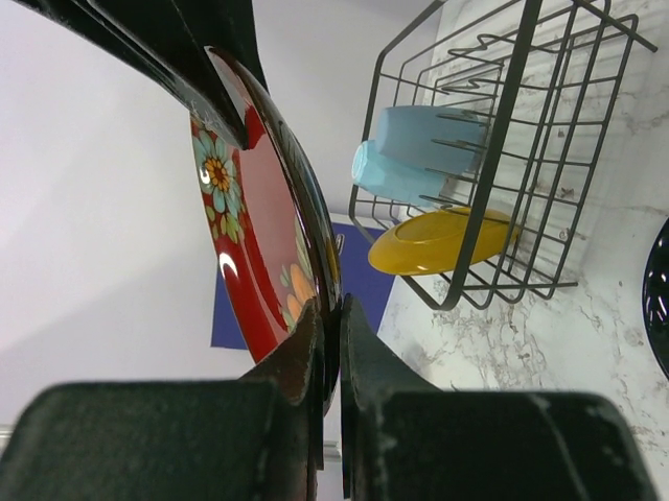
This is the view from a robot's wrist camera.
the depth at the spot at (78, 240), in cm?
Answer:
Estimated at 69.2 centimeters.
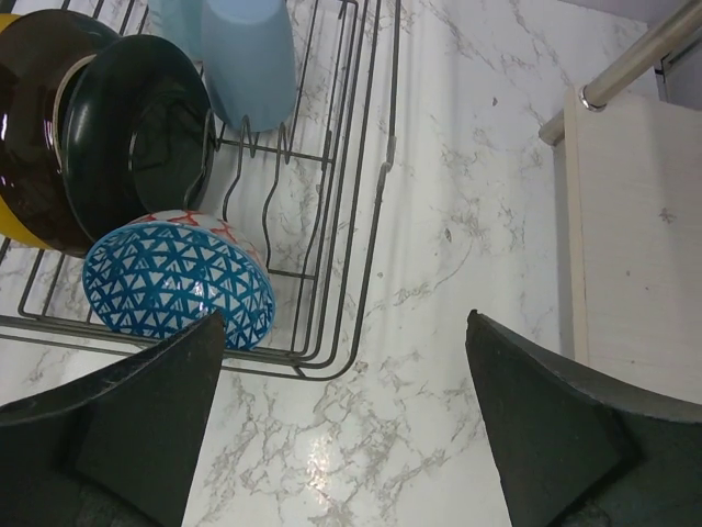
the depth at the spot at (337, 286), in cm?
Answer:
Estimated at 37.5 centimeters.
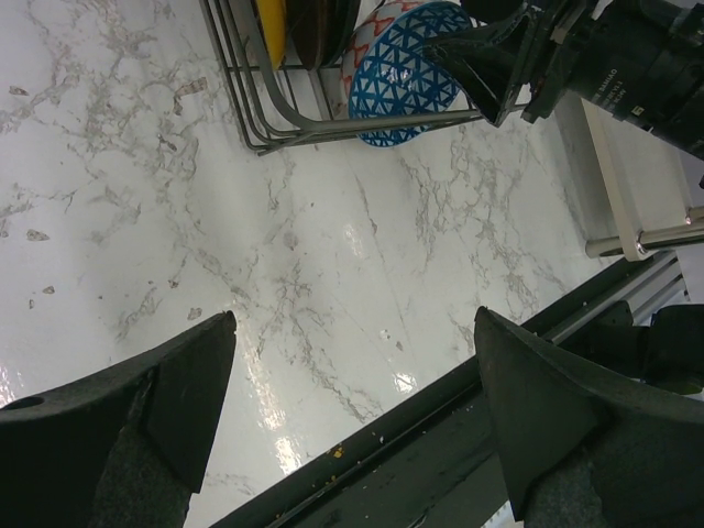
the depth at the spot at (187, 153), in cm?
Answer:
Estimated at 31.2 centimeters.
